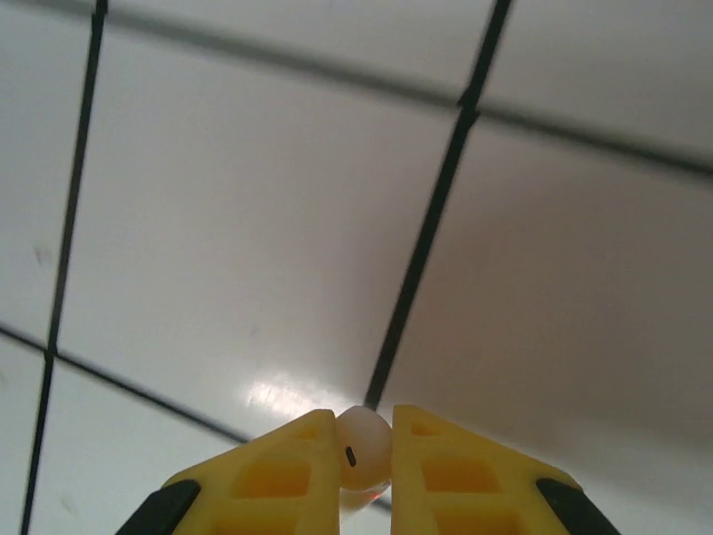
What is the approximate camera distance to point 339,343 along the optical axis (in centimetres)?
11.2

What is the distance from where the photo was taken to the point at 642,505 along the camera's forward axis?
0.099m

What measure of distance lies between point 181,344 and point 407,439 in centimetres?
7.6

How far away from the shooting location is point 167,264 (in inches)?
4.78

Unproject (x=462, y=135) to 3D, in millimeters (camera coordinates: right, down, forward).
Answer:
(24, -30, 97)

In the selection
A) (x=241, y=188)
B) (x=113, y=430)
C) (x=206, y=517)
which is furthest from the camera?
(x=113, y=430)

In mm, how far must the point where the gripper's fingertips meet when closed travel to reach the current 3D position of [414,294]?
34

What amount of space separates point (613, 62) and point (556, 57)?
0.036 ft

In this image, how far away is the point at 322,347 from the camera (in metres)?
0.113

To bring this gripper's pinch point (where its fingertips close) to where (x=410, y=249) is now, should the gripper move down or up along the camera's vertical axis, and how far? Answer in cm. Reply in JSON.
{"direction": "up", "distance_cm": 4.0}

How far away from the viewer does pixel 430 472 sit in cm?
7.0

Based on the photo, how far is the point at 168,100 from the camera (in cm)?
11.4

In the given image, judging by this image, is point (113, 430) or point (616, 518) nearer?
point (616, 518)

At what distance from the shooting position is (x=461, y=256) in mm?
101

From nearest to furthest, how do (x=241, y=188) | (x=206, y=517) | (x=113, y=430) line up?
(x=206, y=517) < (x=241, y=188) < (x=113, y=430)

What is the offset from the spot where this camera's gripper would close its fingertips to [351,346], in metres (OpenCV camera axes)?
(-0.003, -0.016, 0.018)

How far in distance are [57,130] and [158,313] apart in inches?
2.34

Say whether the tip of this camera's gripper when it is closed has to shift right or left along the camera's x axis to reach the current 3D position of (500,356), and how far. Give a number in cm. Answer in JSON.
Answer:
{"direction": "right", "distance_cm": 3.2}

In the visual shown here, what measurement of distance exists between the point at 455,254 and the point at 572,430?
49 millimetres

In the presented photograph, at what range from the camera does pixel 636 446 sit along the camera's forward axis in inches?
3.84

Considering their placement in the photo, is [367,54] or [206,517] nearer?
[206,517]

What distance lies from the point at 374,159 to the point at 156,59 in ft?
0.210

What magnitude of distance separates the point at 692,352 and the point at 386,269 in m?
0.068

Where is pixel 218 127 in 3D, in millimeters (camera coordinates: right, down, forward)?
(-35, -37, 111)

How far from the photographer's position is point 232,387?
122 mm

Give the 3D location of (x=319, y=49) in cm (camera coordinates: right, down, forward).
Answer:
(-0.9, -5.2, 10.2)

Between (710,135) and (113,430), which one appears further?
(113,430)
